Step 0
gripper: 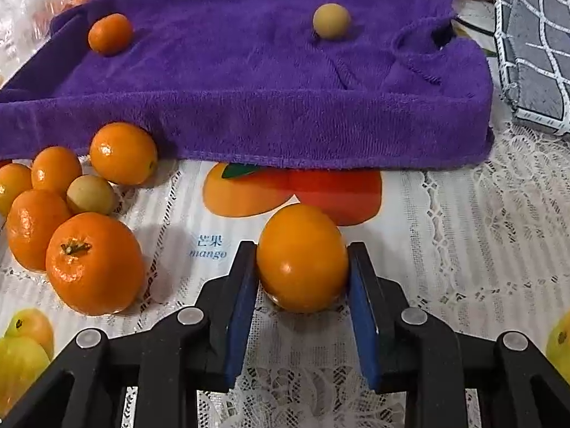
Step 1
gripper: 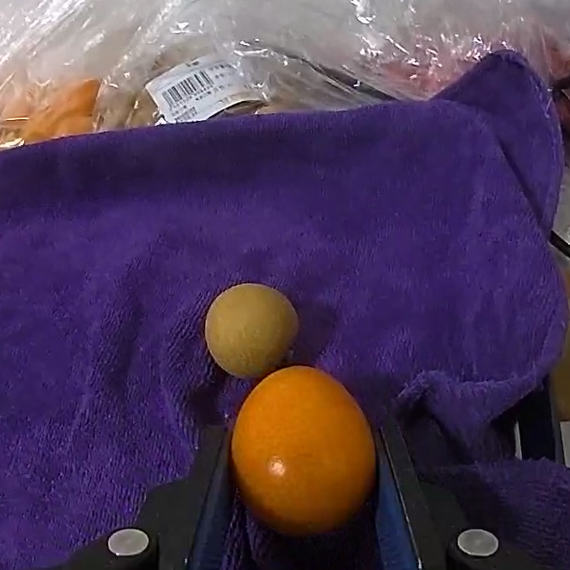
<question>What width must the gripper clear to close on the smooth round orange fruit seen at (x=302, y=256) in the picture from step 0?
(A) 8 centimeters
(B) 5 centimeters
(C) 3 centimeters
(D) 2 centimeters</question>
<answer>(C) 3 centimeters</answer>
